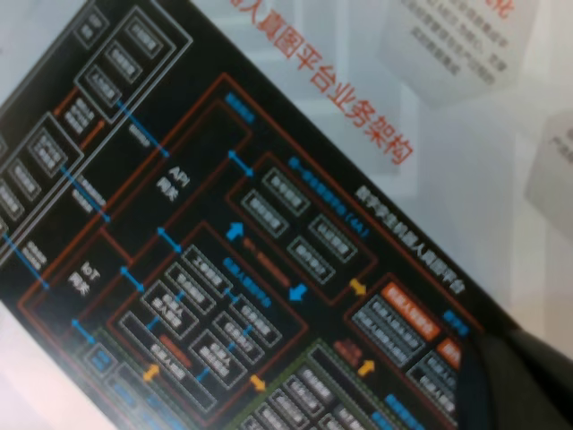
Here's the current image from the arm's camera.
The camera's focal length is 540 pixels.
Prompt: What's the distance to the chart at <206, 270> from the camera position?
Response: 5.4 inches.

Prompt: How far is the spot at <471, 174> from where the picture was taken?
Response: 5.1 inches.

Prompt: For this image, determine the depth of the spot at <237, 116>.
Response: 5.4 inches.

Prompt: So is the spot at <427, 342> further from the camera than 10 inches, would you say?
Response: No.

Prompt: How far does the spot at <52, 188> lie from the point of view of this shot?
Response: 5.7 inches.

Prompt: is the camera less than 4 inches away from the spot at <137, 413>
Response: No.

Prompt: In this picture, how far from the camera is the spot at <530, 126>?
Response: 5.0 inches.

